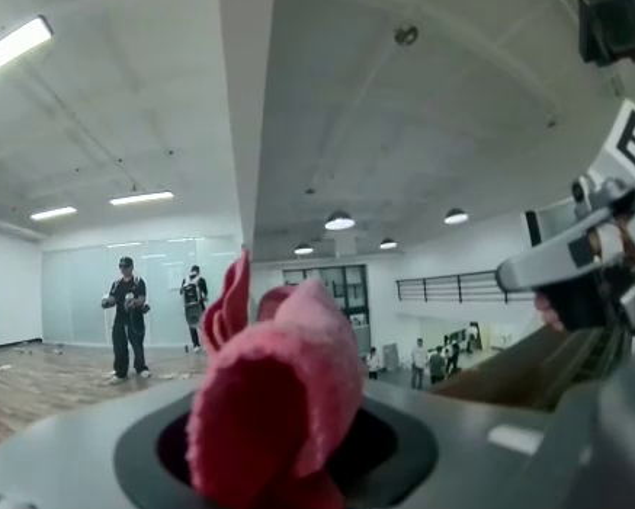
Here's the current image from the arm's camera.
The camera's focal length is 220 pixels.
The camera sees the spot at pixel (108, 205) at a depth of 351 cm.
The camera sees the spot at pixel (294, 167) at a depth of 446 cm.
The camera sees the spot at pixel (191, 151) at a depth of 325 cm.
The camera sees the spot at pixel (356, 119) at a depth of 340 cm.
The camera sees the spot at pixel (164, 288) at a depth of 372 cm.
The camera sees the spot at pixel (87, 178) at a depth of 272 cm.
